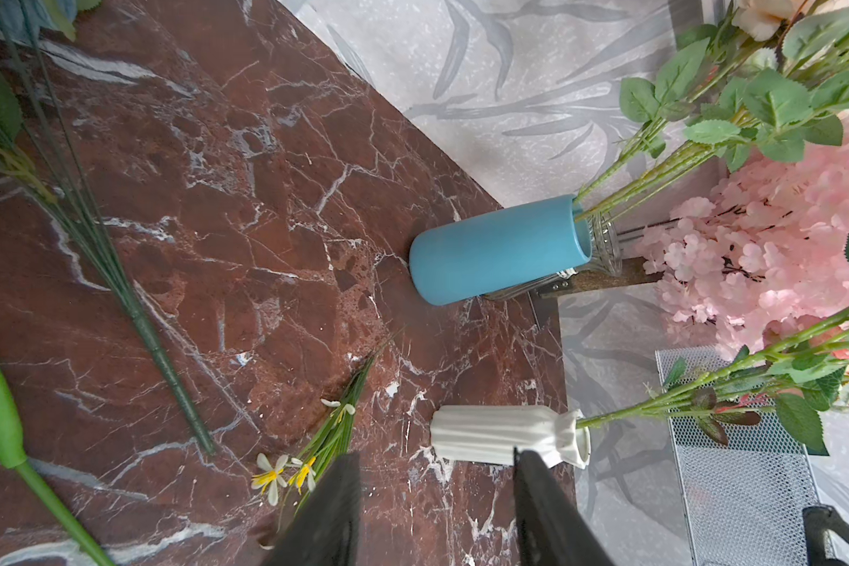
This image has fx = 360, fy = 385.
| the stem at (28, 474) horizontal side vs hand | left |
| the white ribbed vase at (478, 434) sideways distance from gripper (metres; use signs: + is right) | 0.044 |
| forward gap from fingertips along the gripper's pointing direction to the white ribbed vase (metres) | 0.216 |
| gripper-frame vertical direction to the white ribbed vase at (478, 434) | down |
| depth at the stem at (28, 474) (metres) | 0.193 |
